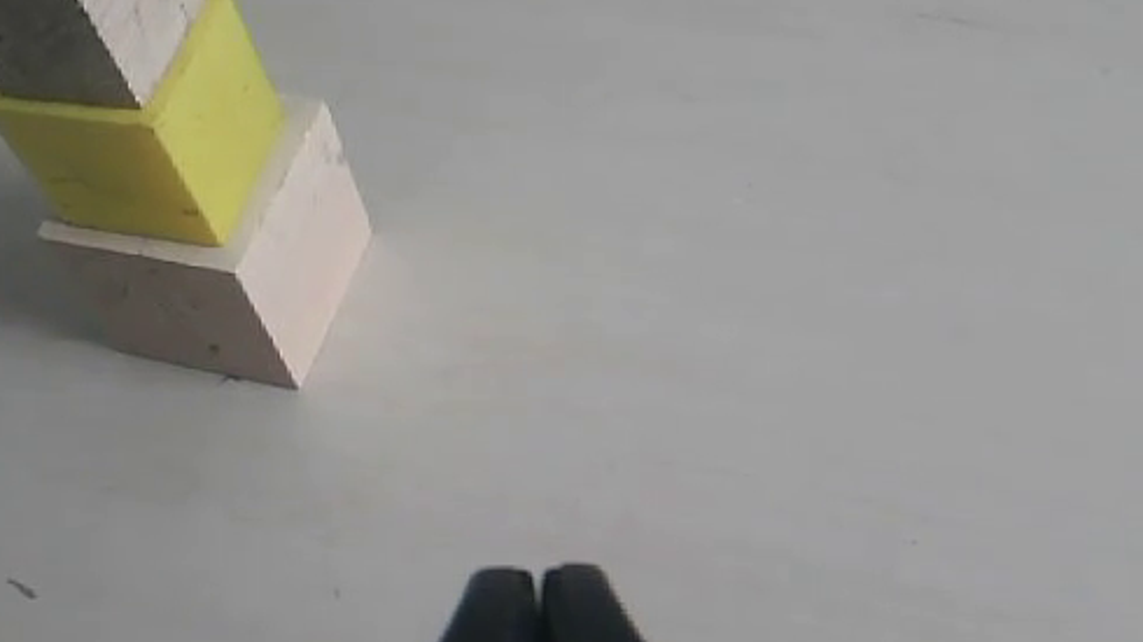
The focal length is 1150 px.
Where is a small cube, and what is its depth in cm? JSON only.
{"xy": [243, 309], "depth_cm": 40.5}
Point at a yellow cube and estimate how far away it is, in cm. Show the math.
Pixel: (166, 169)
Endpoints: (48, 194), (275, 91)
Apparent size = sqrt((275 - 48)^2 + (194 - 91)^2) = 249 px
True size: about 8.3 cm
Depth = focal length * true size / apparent size = 1150 * 8.3 / 249 = 38.3 cm
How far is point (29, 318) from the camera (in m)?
0.489
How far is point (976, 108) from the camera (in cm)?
48.9
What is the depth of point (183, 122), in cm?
35.5
